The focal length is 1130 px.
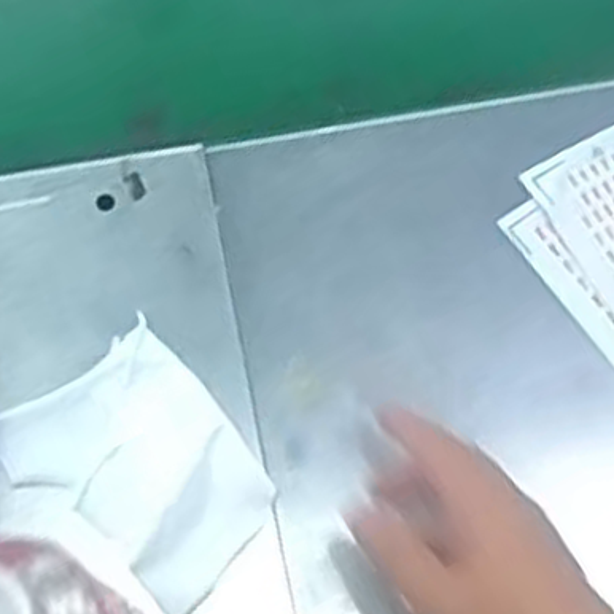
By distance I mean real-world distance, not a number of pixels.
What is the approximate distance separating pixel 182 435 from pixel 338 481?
0.253ft

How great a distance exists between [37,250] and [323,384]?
0.161 metres

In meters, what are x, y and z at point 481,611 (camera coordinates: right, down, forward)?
(0.066, 0.116, 0.451)

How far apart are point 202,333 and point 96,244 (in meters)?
0.073

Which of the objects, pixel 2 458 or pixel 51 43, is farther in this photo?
pixel 51 43

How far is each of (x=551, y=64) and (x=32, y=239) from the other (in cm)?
30.8

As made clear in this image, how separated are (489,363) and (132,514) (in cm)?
18.7

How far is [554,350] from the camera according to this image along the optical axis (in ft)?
1.876

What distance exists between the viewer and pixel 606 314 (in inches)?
22.81

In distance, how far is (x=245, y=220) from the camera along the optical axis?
0.580 metres

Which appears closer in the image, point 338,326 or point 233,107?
point 338,326

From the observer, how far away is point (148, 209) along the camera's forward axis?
0.582 m

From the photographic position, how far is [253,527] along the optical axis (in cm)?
52.8

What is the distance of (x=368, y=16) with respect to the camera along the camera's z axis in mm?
660

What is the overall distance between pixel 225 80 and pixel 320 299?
148 mm

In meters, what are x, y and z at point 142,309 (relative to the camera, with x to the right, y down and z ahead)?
(-0.082, 0.001, 0.565)

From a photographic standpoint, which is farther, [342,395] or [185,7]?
[185,7]

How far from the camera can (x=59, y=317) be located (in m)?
0.563

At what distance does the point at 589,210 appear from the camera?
59.8cm

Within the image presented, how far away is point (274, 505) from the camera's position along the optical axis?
534 mm

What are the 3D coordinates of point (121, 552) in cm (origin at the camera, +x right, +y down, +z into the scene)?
(-8.5, 11.1, 52.6)
